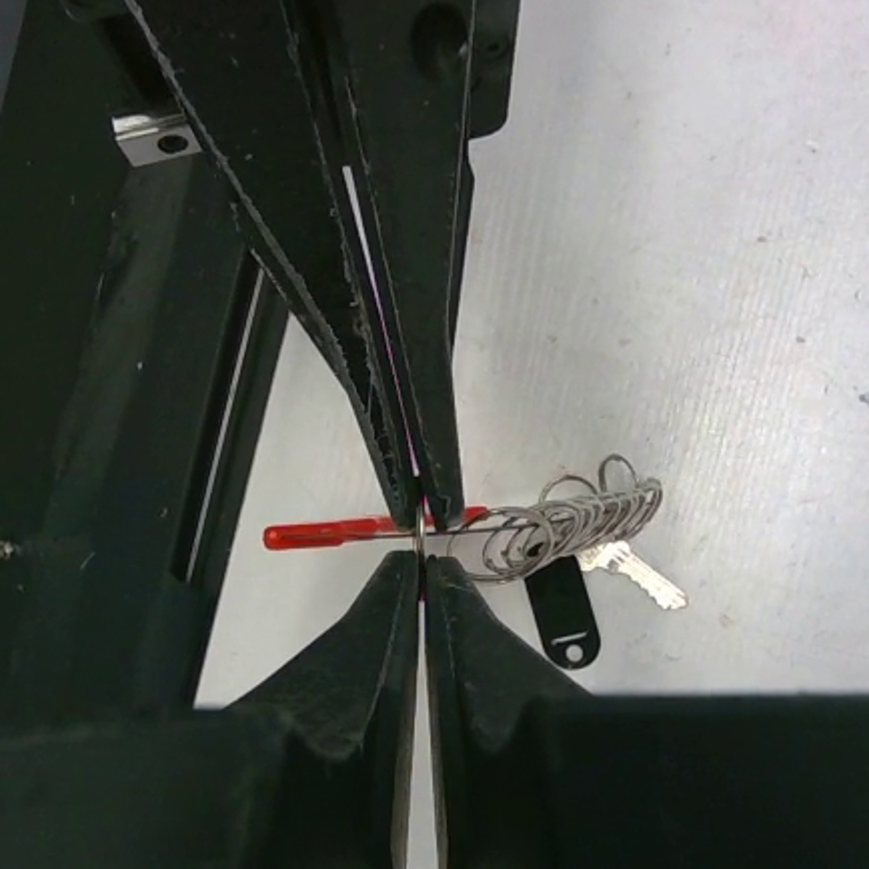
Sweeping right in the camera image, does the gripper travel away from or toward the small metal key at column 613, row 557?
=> Toward
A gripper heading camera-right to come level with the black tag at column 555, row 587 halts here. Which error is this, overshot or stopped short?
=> Stopped short
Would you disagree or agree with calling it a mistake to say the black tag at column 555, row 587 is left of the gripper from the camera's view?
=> Agree
